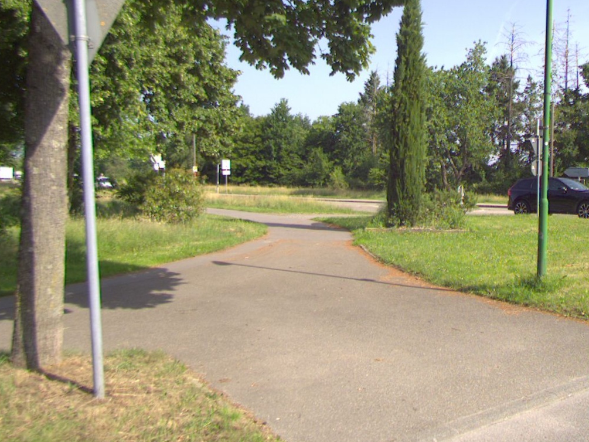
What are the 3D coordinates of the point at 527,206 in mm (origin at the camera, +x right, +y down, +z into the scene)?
(9249, -544, 22145)

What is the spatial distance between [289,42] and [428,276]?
15.6 feet

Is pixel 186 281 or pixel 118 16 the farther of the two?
pixel 186 281

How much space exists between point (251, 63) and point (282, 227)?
33.7 feet

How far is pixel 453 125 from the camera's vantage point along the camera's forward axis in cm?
4523

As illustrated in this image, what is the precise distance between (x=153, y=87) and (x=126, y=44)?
6.26 feet

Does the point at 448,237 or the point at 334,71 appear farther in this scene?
the point at 448,237

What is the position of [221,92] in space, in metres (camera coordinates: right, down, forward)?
(-2.41, -4.18, 20.01)

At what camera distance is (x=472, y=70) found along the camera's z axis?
46.3 m

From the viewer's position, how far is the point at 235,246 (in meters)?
13.5

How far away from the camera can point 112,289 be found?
28.1 feet

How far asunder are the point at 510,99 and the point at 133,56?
47.7m

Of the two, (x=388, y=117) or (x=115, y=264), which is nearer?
(x=115, y=264)

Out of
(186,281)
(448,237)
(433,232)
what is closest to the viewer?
(186,281)

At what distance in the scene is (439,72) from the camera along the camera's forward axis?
44.9 metres

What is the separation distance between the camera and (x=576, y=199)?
20.4 meters

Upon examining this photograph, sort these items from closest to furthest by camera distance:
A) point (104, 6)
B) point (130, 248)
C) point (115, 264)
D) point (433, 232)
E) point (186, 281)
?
1. point (104, 6)
2. point (186, 281)
3. point (115, 264)
4. point (130, 248)
5. point (433, 232)

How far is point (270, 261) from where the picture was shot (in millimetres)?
11133

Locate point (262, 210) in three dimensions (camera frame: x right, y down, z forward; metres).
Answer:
(-1.37, -0.48, 26.43)

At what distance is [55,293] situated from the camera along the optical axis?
8.23 meters

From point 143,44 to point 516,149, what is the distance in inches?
2078

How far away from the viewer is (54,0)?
376 centimetres

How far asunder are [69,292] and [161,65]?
27.7 feet
